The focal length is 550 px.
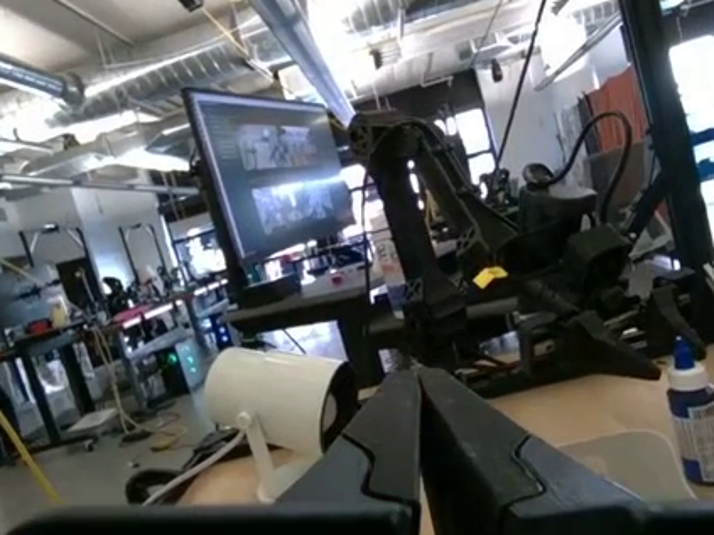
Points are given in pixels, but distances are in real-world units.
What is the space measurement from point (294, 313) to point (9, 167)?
504.2 centimetres

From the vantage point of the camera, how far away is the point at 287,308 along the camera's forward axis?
132.3cm

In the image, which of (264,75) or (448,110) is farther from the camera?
(448,110)

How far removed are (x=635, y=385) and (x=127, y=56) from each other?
4.398m

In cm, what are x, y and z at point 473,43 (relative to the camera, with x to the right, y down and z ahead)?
(108.4, -208.5, 514.5)

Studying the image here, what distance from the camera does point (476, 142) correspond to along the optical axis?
537.8 centimetres

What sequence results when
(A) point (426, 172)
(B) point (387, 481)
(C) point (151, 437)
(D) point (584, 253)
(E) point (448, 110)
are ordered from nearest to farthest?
(B) point (387, 481) → (D) point (584, 253) → (A) point (426, 172) → (C) point (151, 437) → (E) point (448, 110)

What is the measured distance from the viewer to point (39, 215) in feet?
17.276

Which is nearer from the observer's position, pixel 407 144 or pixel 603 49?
pixel 407 144

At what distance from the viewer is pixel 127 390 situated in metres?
4.678

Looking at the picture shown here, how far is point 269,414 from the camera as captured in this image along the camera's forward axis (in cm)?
58.8

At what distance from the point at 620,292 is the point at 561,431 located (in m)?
0.189

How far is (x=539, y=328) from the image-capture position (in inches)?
19.48

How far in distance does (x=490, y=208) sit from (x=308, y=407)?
305mm

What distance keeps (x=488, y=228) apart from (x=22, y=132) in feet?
16.175

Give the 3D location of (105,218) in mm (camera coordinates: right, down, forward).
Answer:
(-2419, -467, 5279)

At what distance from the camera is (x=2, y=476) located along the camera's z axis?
12.606 ft

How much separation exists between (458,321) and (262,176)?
845 millimetres

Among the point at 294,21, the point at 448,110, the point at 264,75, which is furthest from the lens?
the point at 448,110

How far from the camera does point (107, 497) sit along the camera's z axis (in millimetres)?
2954

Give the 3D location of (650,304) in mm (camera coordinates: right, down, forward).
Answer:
(268, 34, 494)

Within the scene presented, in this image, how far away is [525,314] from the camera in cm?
58.0

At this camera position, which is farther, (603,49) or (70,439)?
(603,49)
